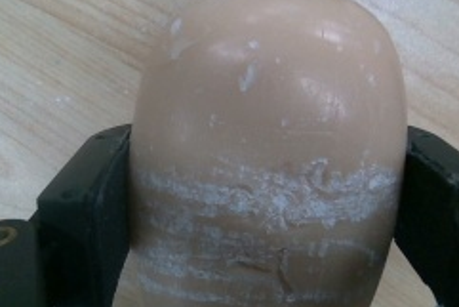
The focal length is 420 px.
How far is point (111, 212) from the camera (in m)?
0.07
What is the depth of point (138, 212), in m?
0.08
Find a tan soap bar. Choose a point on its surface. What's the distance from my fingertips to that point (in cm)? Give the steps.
Where the fingertips would meet: at (268, 165), depth ≈ 11.2 cm
Tan soap bar: at (271, 149), depth ≈ 7.0 cm
Ahead = object depth - fingertip depth = 7.0 - 11.2 = -4.2 cm
Right of the fingertips ≈ -0.3 cm
Down from the fingertips ≈ -0.5 cm
Distance = √(ahead² + right² + down²) = √((-4.2)² + (-0.3)² + (-0.5)²) = 4.2 cm
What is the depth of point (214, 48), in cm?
7.0
